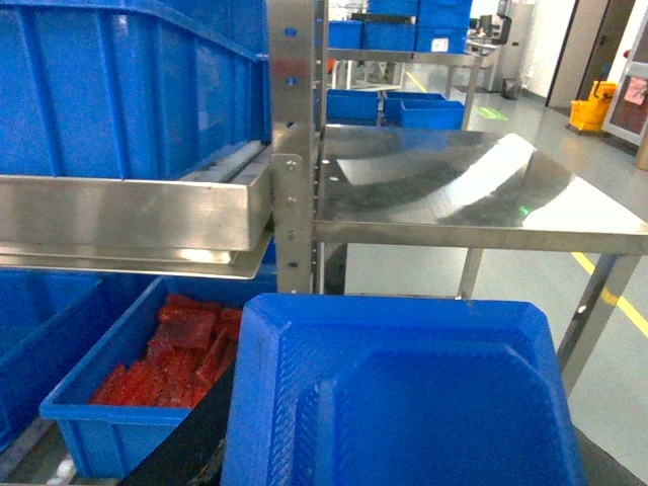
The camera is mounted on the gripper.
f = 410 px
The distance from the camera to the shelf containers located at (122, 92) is 36.5 centimetres.
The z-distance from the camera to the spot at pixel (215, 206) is 39.6 centimetres.
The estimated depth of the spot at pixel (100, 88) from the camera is 35.9 centimetres.
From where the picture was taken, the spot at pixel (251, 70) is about 75.2 centimetres away.
